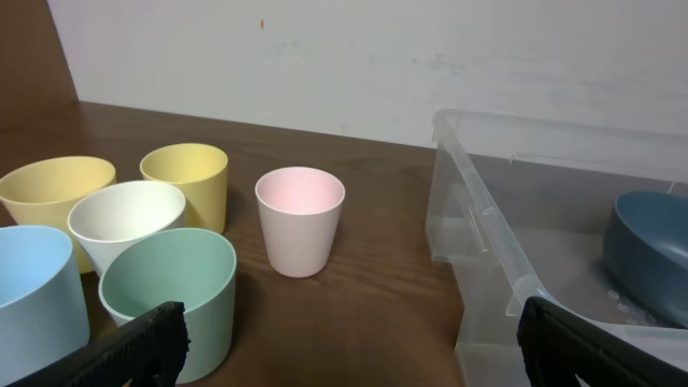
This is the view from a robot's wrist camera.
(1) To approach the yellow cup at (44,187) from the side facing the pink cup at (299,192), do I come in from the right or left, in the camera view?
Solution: right
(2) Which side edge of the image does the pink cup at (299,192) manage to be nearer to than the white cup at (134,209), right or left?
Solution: right
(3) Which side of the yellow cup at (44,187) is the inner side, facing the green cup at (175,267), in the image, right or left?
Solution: right
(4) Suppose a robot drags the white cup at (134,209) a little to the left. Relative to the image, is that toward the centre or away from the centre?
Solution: away from the centre
